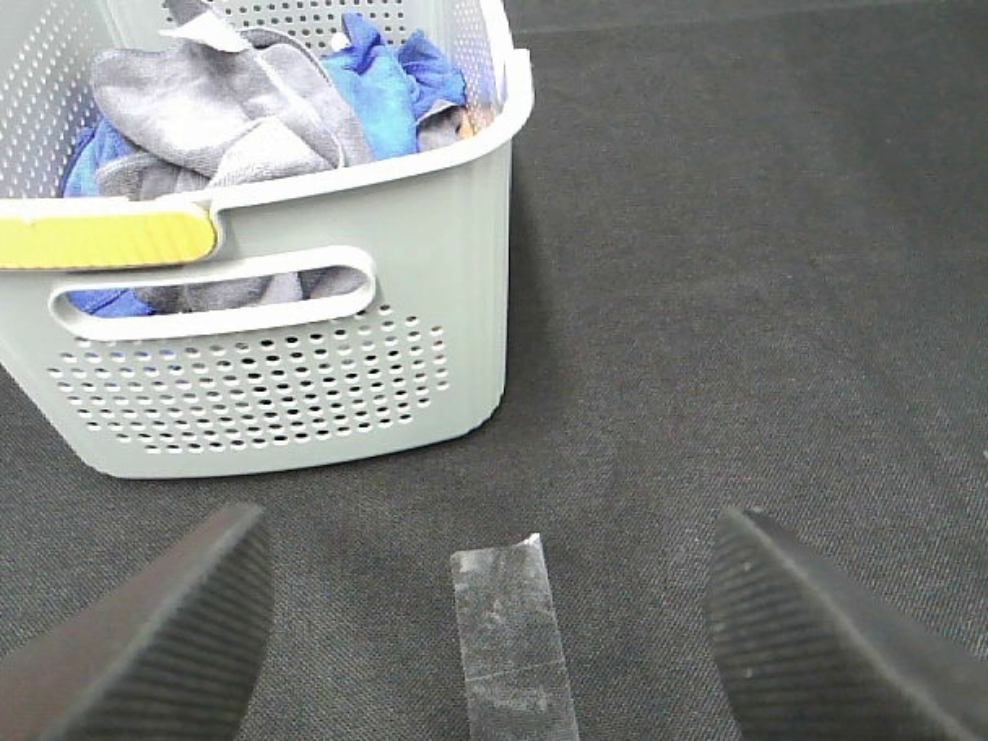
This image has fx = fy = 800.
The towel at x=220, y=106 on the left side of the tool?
yes

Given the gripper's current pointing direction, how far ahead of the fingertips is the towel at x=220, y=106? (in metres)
0.364 m

